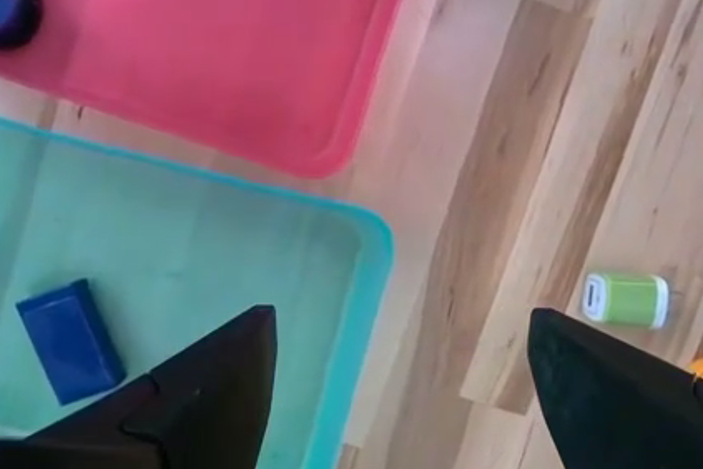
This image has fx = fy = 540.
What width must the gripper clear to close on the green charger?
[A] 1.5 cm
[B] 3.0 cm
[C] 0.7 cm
B
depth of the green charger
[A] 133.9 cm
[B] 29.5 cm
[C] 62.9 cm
B
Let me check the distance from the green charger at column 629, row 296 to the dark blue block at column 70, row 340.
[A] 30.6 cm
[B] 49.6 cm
A
